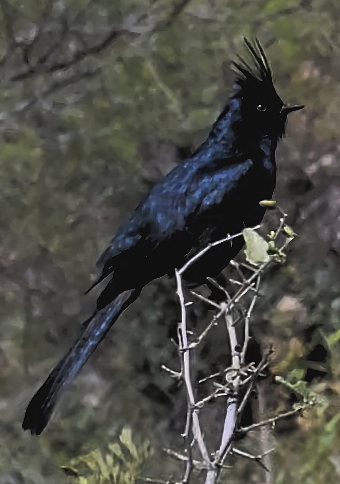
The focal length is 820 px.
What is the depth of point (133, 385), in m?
0.369
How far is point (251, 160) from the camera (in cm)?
37.9
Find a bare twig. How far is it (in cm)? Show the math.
Position in the image: (269, 420)
Edges: (237, 432), (302, 408)
Span in the image = sqrt((302 - 237)^2 + (432 - 408)^2) = 69 px
Actual span ≈ 2.9 cm
Depth = focal length * actual span / span in the image = 820 * 2.9 / 69 = 34.5 cm
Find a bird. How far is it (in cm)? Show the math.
Position in the image: (188, 215)
Edges: (25, 427), (275, 90)
Span in the image = sqrt((275 - 25)^2 + (427 - 90)^2) = 420 px
Actual span ≈ 19.3 cm
Depth = focal length * actual span / span in the image = 820 * 19.3 / 420 = 37.7 cm
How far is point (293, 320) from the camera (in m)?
0.378
